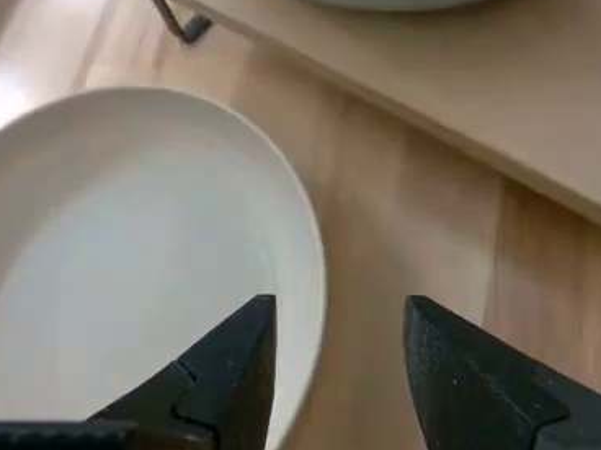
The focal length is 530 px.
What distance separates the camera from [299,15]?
0.225 meters

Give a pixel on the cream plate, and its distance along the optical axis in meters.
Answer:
[84, 273], 0.257 meters

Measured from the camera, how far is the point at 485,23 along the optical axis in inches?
8.04

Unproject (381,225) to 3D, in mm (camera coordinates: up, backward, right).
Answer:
(0, -232, 35)

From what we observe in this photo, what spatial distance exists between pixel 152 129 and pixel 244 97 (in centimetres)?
5.0

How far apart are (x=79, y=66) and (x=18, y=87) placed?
0.130 ft

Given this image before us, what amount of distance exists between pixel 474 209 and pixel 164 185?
0.146 meters

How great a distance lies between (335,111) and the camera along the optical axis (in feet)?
0.846

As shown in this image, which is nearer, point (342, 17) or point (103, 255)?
point (342, 17)

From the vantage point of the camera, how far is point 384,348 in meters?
0.216

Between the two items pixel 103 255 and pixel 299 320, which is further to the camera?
pixel 103 255

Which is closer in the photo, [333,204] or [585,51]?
[585,51]

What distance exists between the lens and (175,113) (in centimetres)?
24.9

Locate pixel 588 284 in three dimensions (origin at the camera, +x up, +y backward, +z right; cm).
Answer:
(-2.3, -20.5, 11.3)

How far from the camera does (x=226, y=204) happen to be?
0.246 m

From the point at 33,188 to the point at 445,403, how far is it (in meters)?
0.242

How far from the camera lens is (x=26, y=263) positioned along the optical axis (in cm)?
26.5

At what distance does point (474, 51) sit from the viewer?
201 mm
